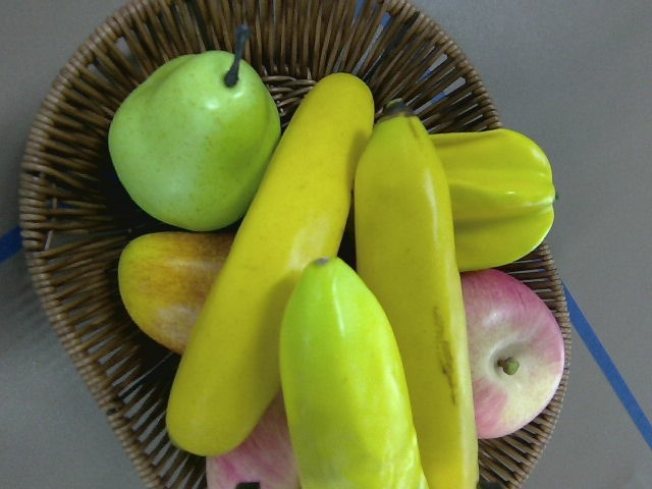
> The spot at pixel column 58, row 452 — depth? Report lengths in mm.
237 mm
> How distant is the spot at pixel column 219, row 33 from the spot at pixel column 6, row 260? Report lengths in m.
0.149 m
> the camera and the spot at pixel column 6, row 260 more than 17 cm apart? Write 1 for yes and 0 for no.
1
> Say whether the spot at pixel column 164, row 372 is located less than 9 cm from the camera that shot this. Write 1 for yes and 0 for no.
0
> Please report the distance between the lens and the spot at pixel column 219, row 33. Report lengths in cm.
22.3 cm
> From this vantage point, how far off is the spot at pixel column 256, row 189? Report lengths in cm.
19.4 cm
